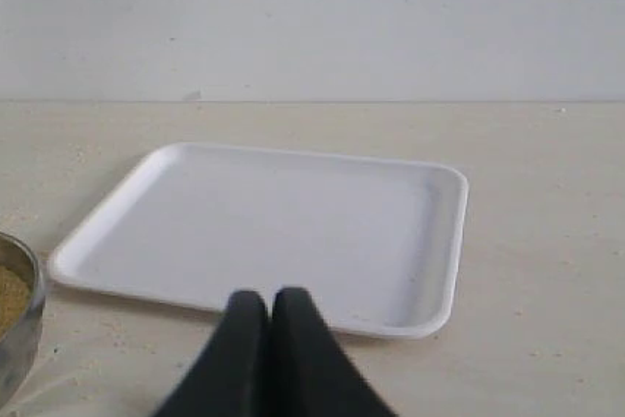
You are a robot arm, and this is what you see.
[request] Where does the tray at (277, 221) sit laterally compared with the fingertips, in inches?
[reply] right by 0.3 in
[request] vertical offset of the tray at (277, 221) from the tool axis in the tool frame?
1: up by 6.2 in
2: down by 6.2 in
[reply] 2: down by 6.2 in
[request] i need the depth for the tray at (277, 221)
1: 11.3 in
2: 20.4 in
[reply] 2: 20.4 in
